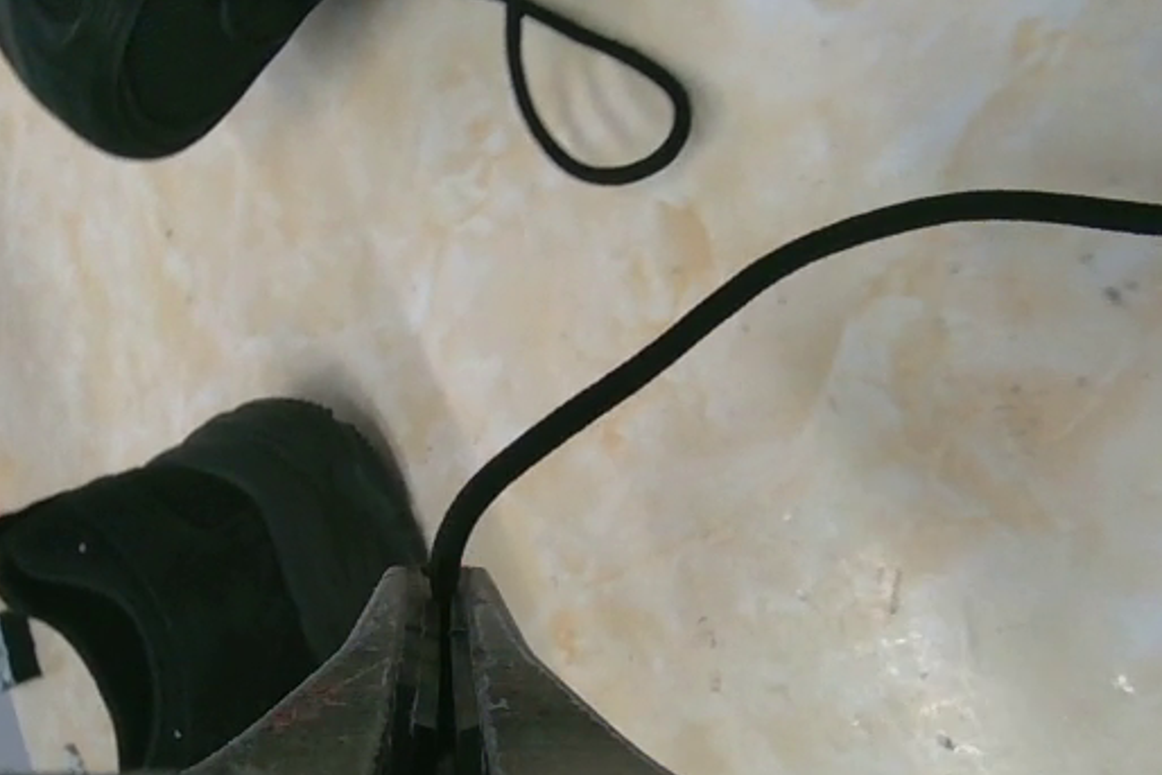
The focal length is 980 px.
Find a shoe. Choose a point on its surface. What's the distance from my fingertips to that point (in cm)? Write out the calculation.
Where the fingertips would meet: at (444, 587), depth ≈ 14.9 cm
Shoe: at (200, 568), depth ≈ 27.8 cm
Ahead = object depth − fingertip depth = 27.8 − 14.9 = 12.9 cm
Right of the fingertips ≈ -7.3 cm
Down from the fingertips ≈ 1.3 cm
Straight-line distance = √(ahead² + right² + down²) = √(12.9² + (-7.3)² + 1.3²) = 14.9 cm
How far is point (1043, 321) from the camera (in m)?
0.171
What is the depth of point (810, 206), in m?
0.200
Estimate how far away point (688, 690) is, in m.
0.245
